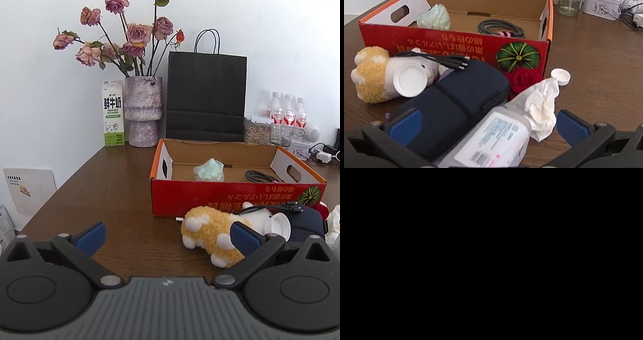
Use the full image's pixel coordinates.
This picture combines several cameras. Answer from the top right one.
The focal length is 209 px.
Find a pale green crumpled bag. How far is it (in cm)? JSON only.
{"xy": [434, 18], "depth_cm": 38.0}
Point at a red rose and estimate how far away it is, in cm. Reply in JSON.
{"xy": [524, 79], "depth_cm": 25.4}
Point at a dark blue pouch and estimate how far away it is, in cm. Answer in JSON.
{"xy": [455, 105], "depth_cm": 20.9}
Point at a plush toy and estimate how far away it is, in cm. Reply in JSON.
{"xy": [373, 81], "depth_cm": 23.1}
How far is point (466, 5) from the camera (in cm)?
50.2
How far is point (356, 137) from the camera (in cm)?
7.3
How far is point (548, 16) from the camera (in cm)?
33.9
